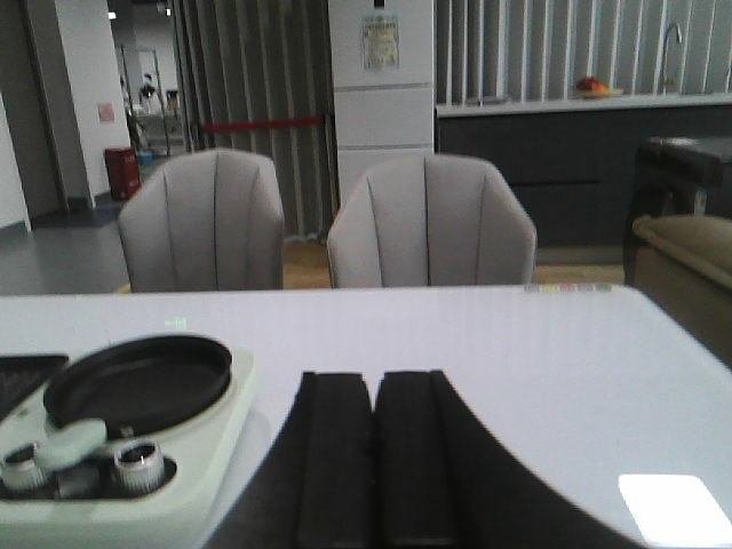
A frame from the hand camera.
Find the distance between the round pan near (137, 378) and the camera. Round it.
Answer:
23 inches
Estimate the distance from the camera to point (108, 326). Round it.
Answer:
34 inches
Give me the range from the camera to point (395, 323). Round it.
Answer:
32 inches
From the camera, how far is point (430, 175)? Round it.
Answer:
54 inches
